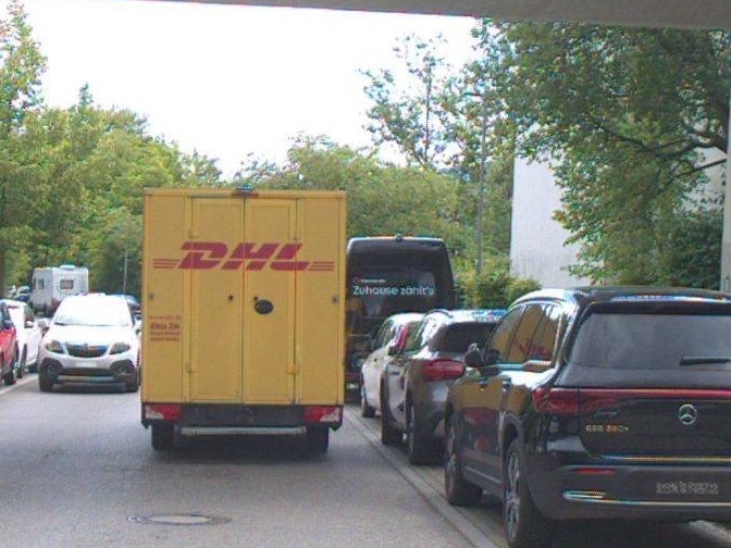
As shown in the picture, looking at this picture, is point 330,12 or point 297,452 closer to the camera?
point 297,452

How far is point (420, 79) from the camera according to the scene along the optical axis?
263 feet

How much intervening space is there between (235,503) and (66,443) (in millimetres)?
6201

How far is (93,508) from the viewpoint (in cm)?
1366

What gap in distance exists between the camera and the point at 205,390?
1749 centimetres

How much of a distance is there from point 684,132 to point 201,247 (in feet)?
48.7

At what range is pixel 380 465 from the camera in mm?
17776

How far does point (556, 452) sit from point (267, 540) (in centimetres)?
217

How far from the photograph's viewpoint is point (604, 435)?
1062cm

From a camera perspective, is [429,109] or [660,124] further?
[429,109]

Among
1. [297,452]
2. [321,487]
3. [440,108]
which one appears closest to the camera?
[321,487]

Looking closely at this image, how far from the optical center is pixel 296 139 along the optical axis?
177ft

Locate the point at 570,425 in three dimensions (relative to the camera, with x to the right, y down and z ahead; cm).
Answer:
(123, 87, 1066)

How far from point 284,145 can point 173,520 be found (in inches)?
1630

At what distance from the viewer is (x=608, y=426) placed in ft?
35.0

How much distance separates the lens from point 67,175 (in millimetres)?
40893

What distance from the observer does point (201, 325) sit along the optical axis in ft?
57.5

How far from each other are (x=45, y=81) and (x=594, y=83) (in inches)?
716

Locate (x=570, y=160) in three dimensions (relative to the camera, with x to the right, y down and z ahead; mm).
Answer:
(3799, -2015, 33040)

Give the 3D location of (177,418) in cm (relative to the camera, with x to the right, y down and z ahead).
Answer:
(-188, 138, 1753)

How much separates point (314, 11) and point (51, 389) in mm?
12507

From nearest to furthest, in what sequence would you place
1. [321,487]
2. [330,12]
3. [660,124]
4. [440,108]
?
1. [321,487]
2. [330,12]
3. [660,124]
4. [440,108]

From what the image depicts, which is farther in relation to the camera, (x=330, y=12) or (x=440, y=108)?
(x=440, y=108)
